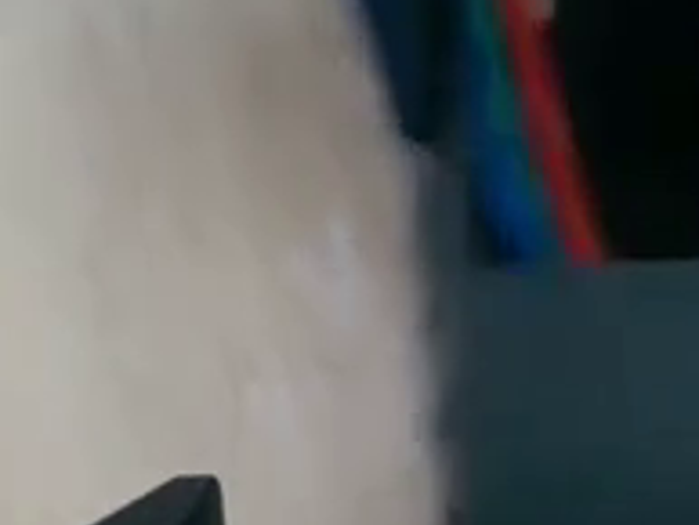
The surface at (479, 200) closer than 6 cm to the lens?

No

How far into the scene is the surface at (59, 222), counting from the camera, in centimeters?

Approx. 18.9 cm

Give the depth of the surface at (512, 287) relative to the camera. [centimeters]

Approx. 12.7 cm

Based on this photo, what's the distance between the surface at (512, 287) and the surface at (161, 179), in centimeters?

Approx. 8.1 cm

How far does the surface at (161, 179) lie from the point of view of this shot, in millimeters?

Approx. 190 mm

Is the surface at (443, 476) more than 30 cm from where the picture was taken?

No

